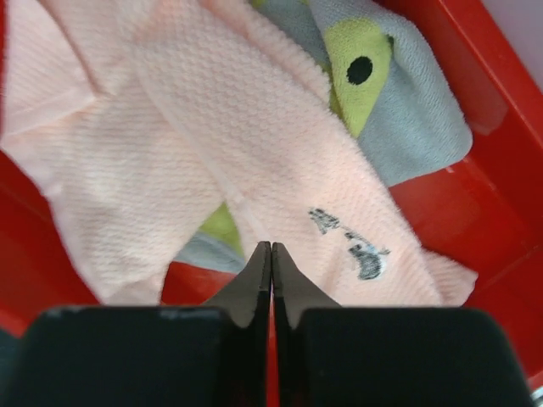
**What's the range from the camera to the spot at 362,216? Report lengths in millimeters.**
221 millimeters.

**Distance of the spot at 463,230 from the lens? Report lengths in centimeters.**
25.4 centimeters.

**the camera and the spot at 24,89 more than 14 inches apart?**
No.

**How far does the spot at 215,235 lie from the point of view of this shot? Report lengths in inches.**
9.1 inches.

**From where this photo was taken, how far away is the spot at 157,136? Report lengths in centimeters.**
20.5 centimeters.

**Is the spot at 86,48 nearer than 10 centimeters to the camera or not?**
No.

